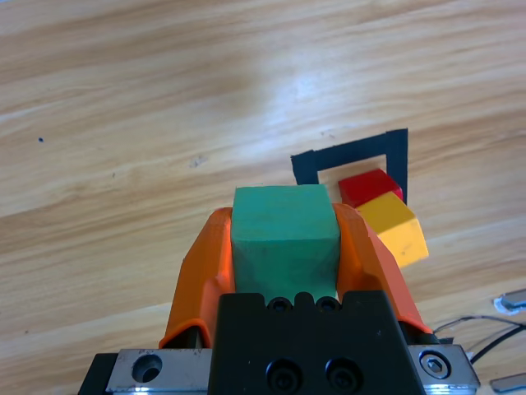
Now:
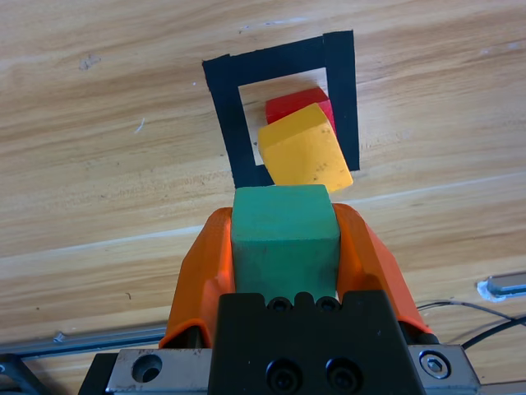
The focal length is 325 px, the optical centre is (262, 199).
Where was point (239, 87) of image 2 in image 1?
[318, 172]
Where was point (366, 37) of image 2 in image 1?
[416, 132]
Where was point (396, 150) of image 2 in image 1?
[435, 208]
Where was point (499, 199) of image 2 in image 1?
[510, 236]
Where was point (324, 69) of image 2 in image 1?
[384, 155]
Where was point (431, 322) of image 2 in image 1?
[456, 334]
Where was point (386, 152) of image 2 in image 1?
[427, 210]
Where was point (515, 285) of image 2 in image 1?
[524, 300]
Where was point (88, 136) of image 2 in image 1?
[189, 216]
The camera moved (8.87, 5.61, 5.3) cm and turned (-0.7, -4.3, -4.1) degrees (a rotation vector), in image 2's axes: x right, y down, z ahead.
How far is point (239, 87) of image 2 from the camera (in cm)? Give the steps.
Same point in image 1: (318, 172)
Lens distortion: small
Without the rotation = (318, 172) rotated by (0.7, 4.3, 4.1) degrees = (346, 173)
Parallax in x = 346 − 239 = 107 px
Pixels from centre = 346 − 262 = 84 px
Depth = (focal length × move right − pixels from centre × move ahead) ÷ parallax = (325 × 8.87 − 84 × 5.3) ÷ 107 = (2882.75 − 445.2) ÷ 107 = 2437.55 ÷ 107 = 22.8 cm
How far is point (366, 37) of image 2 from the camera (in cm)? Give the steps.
Same point in image 1: (416, 132)
Lens distortion: small
Without the rotation = (416, 132) rotated by (0.7, 4.3, 4.1) degrees = (452, 138)
Parallax in y = 138 − 37 = 101 px
Pixels from centre = 138 − 199 = -61 px
Depth = (focal length × move down − pixels from centre × move ahead) ÷ parallax = (325 × 5.61 − (-61) × 5.3) ÷ 101 = (1823.25 − (-323.3)) ÷ 101 = 2146.55 ÷ 101 = 21.3 cm
